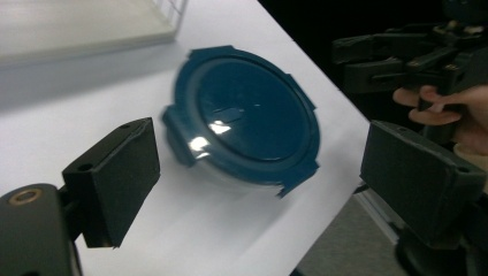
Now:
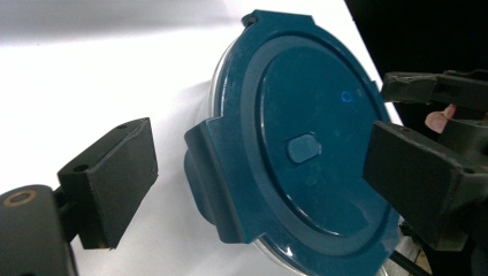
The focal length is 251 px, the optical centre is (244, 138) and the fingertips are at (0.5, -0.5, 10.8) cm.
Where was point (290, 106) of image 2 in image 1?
[218, 94]
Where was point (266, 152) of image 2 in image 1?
[205, 118]
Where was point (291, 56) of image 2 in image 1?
[218, 69]
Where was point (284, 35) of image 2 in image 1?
[212, 59]
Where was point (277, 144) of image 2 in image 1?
[211, 113]
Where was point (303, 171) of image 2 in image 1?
[231, 126]
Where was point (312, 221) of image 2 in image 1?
[241, 151]
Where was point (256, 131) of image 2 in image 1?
[197, 109]
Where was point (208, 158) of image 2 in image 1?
[171, 124]
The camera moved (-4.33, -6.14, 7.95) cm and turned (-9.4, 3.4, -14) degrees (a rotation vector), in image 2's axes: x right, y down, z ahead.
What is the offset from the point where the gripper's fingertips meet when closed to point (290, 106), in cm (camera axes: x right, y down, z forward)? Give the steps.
Match in image 1: (218, 94)
Lens distortion: small
Without the rotation = (218, 94) rotated by (9.4, -3.4, 14) degrees = (219, 43)
Disparity in x = 219 - 290 = -71 px
Pixels from centre = 219 - 244 = -25 px
Depth = (focal length * move right - pixels from centre * move ahead) / disparity = (251 * (-4.33) - (-25) * 7.95) / (-71) = (-1086.83 - (-198.75)) / (-71) = -888.08 / (-71) = 12.5 cm
Right of the camera = (x - centre x) * depth / focal length = (290 - 244) * 12.5 / 251 = 2.3 cm
Down from the camera = (y - centre y) * depth / focal length = (106 - 138) * 12.5 / 251 = -1.6 cm
From the fingertips = (right, down, depth) - fingertips = (2.3, -1.6, 12.5) - (0.5, -0.5, 10.8) = (1.8, -1.1, 1.7) cm
Between the fingers? no
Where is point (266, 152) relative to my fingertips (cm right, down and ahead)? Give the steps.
Match in image 1: (205, 118)
Lens distortion: small
Without the rotation = (205, 118) rotated by (9.4, -3.4, 14) degrees = (200, 64)
Disparity in y = 64 - 152 = -88 px
Pixels from centre = 64 - 138 = -74 px
Depth = (focal length * move down - pixels from centre * move ahead) / disparity = (251 * (-6.14) - (-74) * 7.95) / (-88) = (-1541.14 - (-588.3)) / (-88) = -952.84 / (-88) = 10.8 cm
Right of the camera = (x - centre x) * depth / focal length = (266 - 244) * 10.8 / 251 = 0.9 cm
Down from the camera = (y - centre y) * depth / focal length = (152 - 138) * 10.8 / 251 = 0.6 cm
From the fingertips = (right, down, depth) - fingertips = (0.9, 0.6, 10.8) - (0.5, -0.5, 10.8) = (0.4, 1.1, 0.0) cm
Between the fingers? maybe
